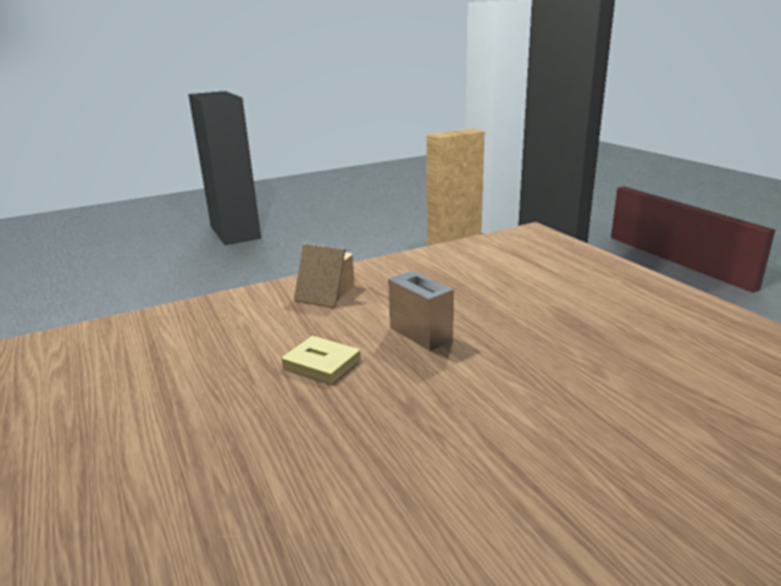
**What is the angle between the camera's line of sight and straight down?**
65°

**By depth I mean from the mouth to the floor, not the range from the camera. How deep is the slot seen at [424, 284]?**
0.8cm

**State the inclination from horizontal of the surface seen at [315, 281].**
61°

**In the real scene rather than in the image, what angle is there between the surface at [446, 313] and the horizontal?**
90°

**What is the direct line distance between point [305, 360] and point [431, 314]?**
13.6cm

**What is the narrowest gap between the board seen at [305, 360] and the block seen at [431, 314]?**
6.5cm

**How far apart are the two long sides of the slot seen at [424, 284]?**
1.6cm

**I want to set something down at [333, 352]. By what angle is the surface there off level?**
1°

